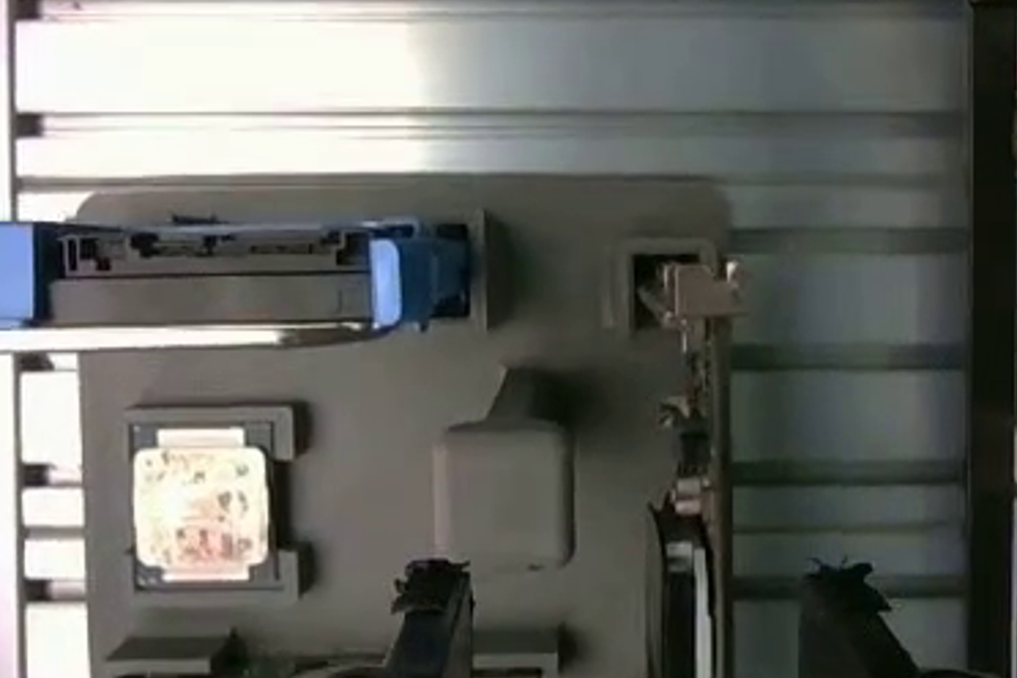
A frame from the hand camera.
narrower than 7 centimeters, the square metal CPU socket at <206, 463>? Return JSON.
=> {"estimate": true}
